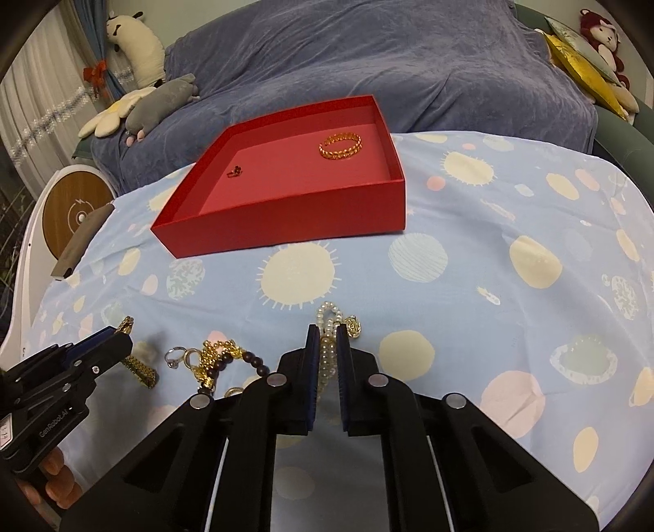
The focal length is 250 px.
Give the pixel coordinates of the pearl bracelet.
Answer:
(328,327)

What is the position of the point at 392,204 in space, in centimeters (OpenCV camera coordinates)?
(4.8, -4.4, 17.7)

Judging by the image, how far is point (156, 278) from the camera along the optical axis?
0.759 ft

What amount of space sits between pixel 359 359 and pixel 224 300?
0.145 metres

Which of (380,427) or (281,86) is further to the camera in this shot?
(281,86)

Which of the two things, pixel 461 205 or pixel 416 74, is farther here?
pixel 416 74

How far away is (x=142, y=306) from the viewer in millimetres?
211

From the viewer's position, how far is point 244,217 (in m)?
0.195

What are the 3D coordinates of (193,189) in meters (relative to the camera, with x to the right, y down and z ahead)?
(-0.167, -0.095, 0.273)

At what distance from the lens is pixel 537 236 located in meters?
0.166

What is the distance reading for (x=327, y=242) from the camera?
211 mm

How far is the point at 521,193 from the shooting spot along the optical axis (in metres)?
0.203

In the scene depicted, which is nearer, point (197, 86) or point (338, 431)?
point (338, 431)

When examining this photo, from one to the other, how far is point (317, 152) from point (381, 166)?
97 mm

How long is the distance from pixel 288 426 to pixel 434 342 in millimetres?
114

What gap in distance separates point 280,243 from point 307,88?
67.1 centimetres

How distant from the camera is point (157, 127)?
816 mm

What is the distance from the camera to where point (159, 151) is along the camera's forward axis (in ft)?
2.584
